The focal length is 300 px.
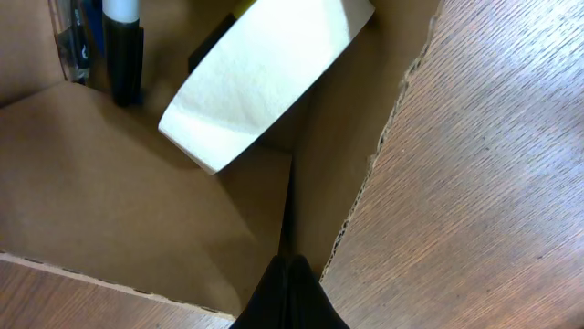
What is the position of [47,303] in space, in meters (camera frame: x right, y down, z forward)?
(-0.180, 0.102, 0.215)

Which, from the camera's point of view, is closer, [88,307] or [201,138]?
[201,138]

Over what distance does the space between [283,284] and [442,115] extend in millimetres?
147

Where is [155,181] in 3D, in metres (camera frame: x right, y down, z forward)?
(-0.057, 0.007, 0.122)

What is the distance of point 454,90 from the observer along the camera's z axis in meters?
0.168

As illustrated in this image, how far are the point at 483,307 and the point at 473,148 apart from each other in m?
0.128

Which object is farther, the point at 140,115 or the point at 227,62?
the point at 140,115

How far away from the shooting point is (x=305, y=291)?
0.068 meters

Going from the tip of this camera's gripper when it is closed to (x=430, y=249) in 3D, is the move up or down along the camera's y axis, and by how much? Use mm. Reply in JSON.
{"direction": "down", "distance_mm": 25}

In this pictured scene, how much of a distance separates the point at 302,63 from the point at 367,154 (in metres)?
0.034

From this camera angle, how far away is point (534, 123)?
0.574 feet

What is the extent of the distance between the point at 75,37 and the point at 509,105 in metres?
0.237

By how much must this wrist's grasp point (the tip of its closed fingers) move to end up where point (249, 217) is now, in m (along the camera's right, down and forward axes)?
(-0.017, -0.012, 0.028)

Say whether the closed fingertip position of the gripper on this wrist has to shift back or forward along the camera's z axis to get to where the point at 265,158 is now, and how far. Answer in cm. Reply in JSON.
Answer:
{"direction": "forward", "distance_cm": 6.5}

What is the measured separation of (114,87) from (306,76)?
0.103m

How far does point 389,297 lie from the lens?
0.217 metres

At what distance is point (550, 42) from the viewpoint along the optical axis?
16.0cm

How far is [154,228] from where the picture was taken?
4.17 inches

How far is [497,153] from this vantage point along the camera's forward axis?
181mm

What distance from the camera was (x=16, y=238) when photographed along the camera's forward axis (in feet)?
0.296

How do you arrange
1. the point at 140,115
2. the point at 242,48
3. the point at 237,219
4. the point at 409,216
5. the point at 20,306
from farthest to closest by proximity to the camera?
1. the point at 20,306
2. the point at 409,216
3. the point at 140,115
4. the point at 237,219
5. the point at 242,48

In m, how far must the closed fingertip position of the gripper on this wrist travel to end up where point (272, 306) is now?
0.034

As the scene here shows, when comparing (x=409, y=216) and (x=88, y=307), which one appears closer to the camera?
(x=409, y=216)

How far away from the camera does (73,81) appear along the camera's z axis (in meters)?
0.154

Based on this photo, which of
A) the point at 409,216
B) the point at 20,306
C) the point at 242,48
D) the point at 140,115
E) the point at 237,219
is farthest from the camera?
the point at 20,306

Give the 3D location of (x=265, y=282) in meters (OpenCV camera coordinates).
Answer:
(-0.007, 0.029, 0.072)

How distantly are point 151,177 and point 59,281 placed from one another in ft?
0.515
